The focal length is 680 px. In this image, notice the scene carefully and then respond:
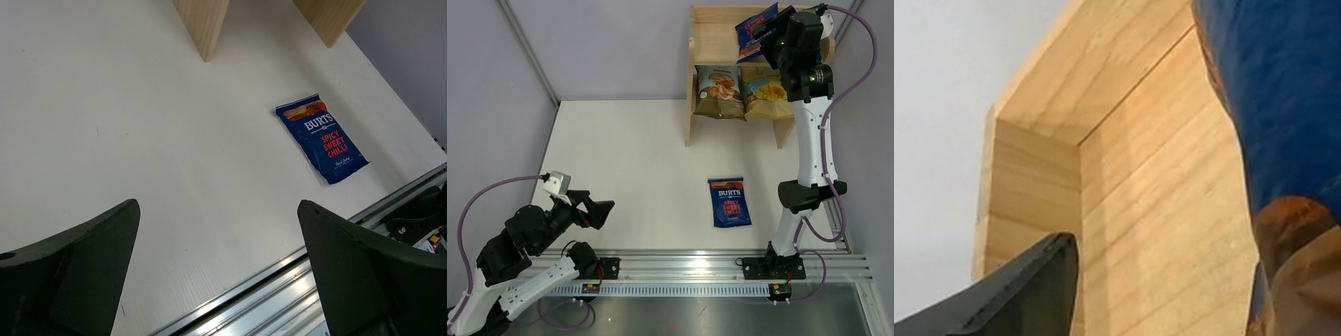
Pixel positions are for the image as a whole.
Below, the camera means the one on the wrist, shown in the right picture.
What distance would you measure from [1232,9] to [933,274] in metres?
0.64

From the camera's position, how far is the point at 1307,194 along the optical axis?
9.1 centimetres

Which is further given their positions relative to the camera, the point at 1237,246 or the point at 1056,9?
the point at 1056,9

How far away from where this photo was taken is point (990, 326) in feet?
0.34

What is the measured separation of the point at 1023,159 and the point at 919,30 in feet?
0.48

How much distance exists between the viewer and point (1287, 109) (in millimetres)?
97

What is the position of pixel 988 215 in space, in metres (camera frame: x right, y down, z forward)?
(-0.060, 0.022, 0.340)

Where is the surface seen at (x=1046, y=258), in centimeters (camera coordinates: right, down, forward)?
(-1.3, 1.7, 13.2)

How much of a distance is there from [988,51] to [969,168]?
0.13m

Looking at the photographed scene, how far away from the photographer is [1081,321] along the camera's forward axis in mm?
331

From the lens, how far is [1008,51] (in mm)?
478

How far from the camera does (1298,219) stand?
3.58 inches

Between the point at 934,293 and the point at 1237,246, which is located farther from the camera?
the point at 934,293

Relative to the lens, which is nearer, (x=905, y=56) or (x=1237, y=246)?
(x=1237, y=246)

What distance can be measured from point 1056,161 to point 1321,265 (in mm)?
297

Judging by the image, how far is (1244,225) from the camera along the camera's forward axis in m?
0.25

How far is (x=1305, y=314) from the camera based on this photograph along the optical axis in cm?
8.7
